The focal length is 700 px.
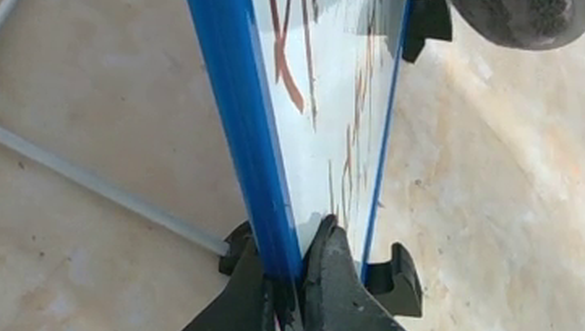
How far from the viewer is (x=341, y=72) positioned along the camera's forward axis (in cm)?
15.1

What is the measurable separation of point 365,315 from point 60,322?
0.446 feet

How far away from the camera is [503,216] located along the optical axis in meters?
0.352

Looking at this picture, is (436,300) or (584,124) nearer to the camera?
(436,300)

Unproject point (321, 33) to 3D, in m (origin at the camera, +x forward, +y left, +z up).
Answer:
(0.124, -0.005, 0.023)

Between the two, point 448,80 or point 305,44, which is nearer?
point 305,44

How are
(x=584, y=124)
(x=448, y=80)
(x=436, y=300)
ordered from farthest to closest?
(x=584, y=124)
(x=448, y=80)
(x=436, y=300)

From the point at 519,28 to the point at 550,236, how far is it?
0.185 m

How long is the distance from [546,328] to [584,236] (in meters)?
0.076

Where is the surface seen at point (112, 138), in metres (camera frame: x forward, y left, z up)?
(0.237, 0.061, 0.009)

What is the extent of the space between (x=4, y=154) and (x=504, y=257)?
9.24 inches

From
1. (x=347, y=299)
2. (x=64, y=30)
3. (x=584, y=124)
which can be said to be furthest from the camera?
(x=584, y=124)

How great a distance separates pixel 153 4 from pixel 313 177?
16.7 cm

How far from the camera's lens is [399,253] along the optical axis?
27.2cm

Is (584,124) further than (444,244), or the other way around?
(584,124)

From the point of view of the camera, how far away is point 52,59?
0.769ft

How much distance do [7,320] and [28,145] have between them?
0.054m

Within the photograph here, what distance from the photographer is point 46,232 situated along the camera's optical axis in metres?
0.212

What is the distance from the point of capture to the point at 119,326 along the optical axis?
215mm

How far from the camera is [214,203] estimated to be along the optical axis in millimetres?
253

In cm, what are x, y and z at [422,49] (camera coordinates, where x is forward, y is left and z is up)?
(36.2, -6.7, 6.0)

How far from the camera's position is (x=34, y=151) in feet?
0.716

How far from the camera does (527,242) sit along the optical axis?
355 millimetres
